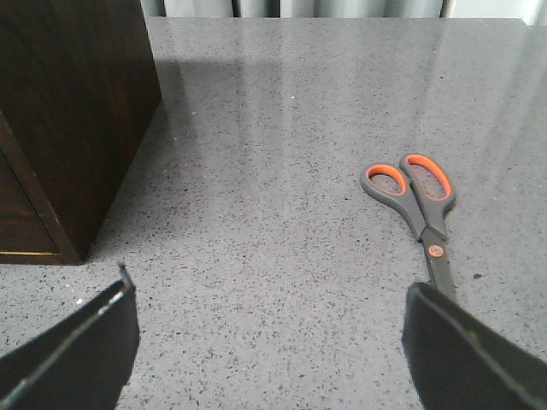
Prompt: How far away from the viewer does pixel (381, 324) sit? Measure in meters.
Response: roughly 0.287m

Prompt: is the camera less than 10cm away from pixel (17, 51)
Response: no

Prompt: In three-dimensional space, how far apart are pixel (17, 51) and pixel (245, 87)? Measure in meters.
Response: roughly 0.307m

